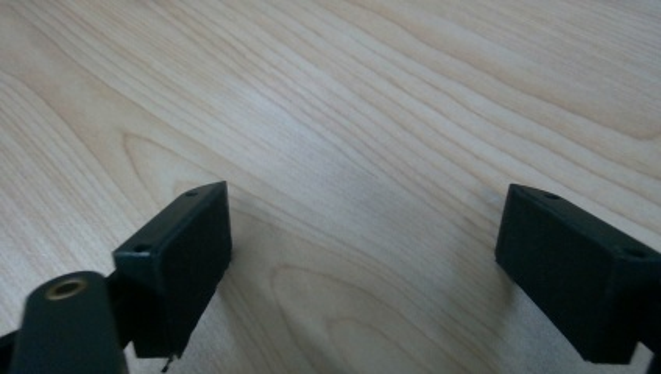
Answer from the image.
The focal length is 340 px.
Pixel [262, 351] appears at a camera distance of four inches.
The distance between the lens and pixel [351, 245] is four inches.
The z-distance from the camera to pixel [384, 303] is four inches.
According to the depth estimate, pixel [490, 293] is four inches from the camera.
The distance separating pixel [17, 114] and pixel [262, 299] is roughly five inches.
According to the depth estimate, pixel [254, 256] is four inches from the camera.
